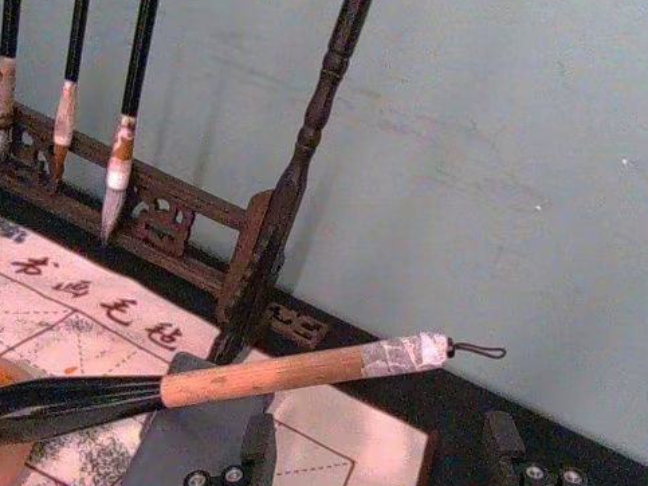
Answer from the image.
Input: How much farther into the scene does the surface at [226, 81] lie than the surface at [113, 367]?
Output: approx. 10.8 cm
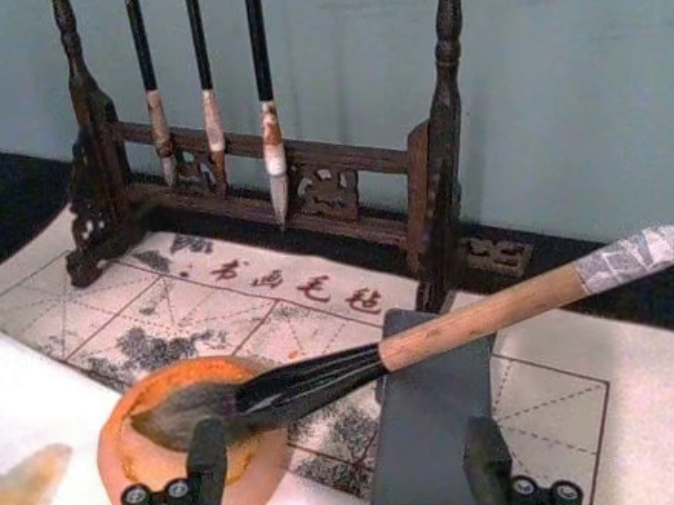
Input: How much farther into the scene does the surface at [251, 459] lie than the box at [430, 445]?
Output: approx. 5.0 cm
